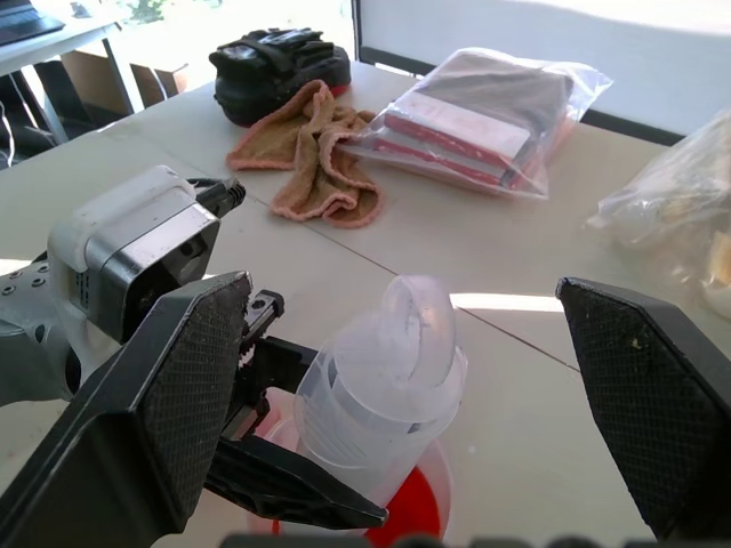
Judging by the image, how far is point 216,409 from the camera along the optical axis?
0.264 feet

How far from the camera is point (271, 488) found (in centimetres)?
14.2

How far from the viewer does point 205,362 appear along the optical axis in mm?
76

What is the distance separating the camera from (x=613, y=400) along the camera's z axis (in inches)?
3.12

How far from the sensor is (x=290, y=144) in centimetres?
59.9

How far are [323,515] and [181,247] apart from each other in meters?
0.10

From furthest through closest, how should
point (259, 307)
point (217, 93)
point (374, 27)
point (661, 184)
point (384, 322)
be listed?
point (374, 27) → point (217, 93) → point (661, 184) → point (259, 307) → point (384, 322)

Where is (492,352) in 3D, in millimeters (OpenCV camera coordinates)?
(110, 66, 372)

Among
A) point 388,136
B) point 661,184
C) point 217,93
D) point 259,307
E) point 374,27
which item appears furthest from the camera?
point 374,27

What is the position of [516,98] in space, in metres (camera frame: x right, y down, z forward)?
(0.195, -0.216, 0.556)

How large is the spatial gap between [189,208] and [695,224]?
1.463 ft

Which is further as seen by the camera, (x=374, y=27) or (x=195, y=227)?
(x=374, y=27)

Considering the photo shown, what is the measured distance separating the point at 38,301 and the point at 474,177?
419mm

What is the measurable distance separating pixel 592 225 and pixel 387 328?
15.23 inches

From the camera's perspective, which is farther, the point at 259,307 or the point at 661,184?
the point at 661,184

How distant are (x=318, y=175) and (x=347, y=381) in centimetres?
44.7

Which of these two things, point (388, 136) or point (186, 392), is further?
point (388, 136)

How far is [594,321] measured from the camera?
0.09 meters

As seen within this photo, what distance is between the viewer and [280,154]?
23.26 inches

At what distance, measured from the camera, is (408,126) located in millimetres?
523

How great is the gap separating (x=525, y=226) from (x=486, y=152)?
0.09 meters

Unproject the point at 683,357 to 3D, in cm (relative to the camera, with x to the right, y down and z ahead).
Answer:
(4.7, 1.2, 6.4)

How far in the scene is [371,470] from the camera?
148mm
